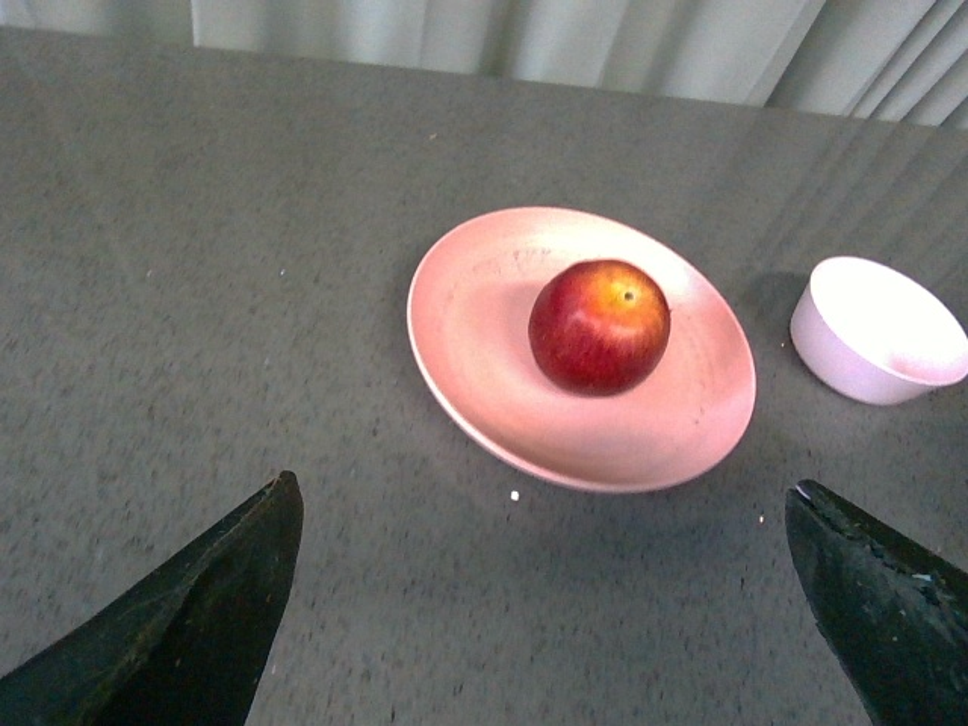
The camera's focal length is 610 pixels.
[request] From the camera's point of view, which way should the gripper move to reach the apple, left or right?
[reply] Right.
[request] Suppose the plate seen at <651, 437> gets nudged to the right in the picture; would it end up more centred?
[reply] No.
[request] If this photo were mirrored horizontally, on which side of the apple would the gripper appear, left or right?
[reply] Right.
